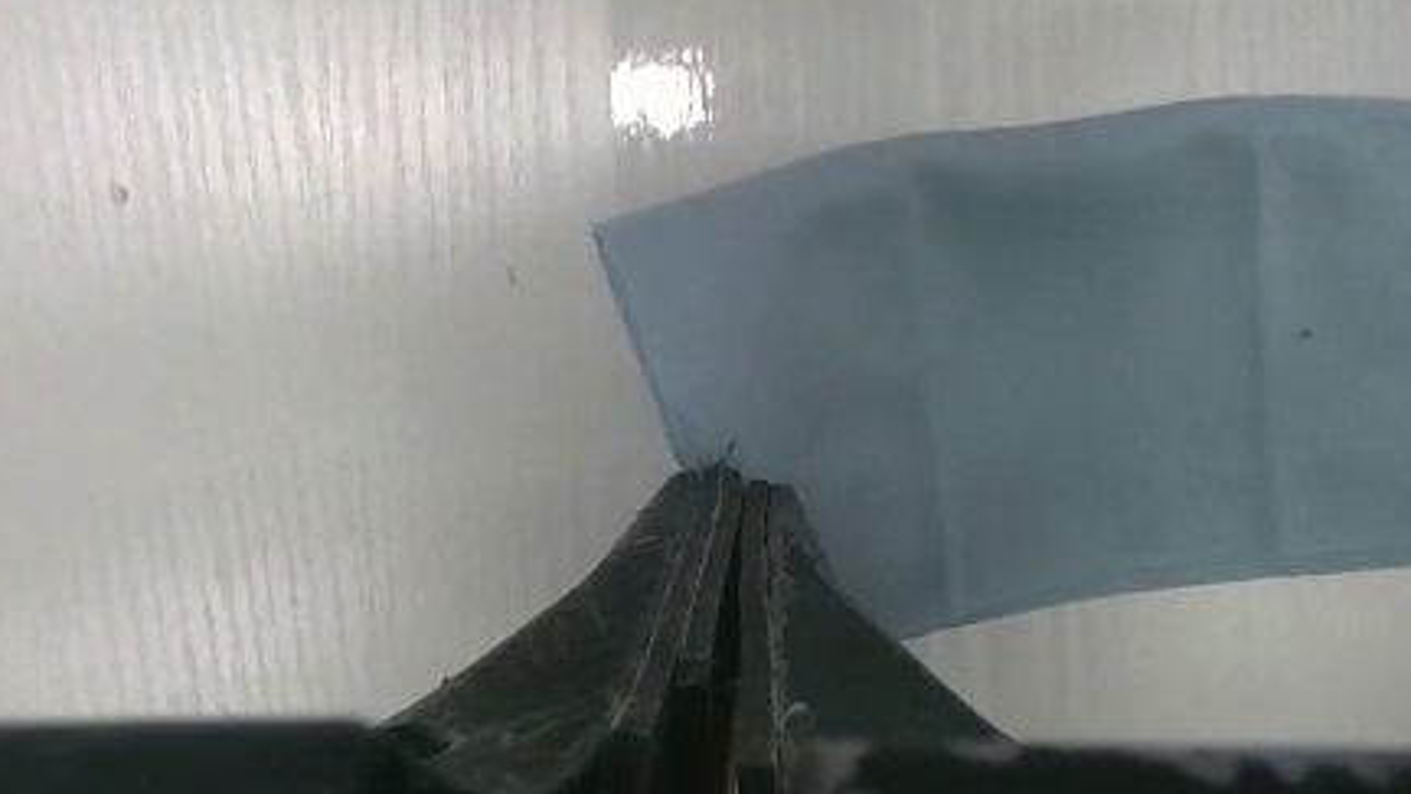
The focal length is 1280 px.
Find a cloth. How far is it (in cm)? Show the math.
Position in the image: (1161, 351)
Edges: (1133, 112), (1166, 588)
Size in the image = sqrt((1166 - 1133)^2 + (588 - 112)^2) = 477 px
Real size: about 6.3 cm
Depth = focal length * real size / size in the image = 1280 * 6.3 / 477 = 16.9 cm
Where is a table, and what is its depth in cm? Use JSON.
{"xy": [115, 383], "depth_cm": 20.1}
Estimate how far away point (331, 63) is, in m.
0.20
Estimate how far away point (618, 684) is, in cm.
8.5
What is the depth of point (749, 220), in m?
0.16
